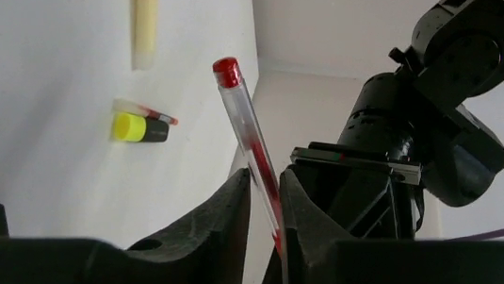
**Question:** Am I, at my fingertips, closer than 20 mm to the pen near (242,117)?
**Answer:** No.

